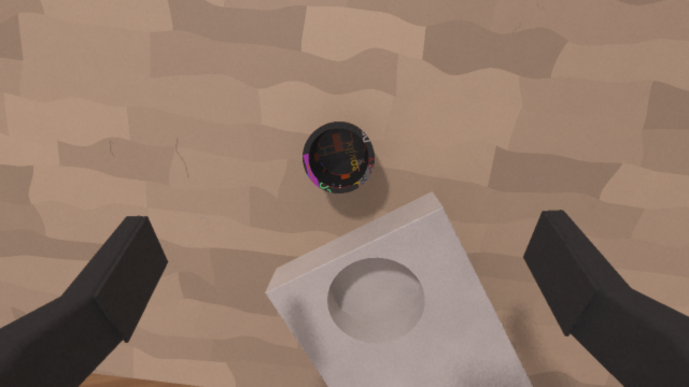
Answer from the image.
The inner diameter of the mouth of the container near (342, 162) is 0.026 m.
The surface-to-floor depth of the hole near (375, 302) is 0.017 m.
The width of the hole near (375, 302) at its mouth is 0.046 m.
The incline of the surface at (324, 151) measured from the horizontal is 0 degrees.
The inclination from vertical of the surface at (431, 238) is 90 degrees.
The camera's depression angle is 74 degrees.
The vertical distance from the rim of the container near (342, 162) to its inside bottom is 0.019 m.
